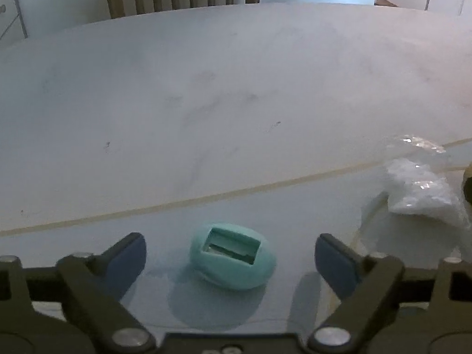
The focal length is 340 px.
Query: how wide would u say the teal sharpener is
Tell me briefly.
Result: Around 3.9 centimeters across.
